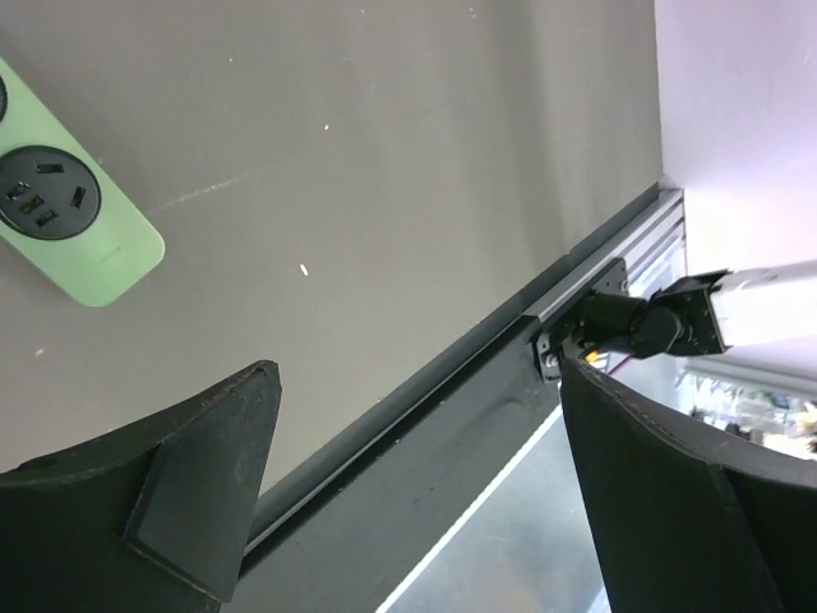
The lateral offset of the green socket strip from the gripper fingertips is 13.6 cm to the left.
To grasp the plug at (49, 190), the jaws have to slide left.
The plug at (49, 190) appears at a camera distance of 19.4 cm.
The fingertips would come level with the green socket strip after a forward move of 6.7 cm.
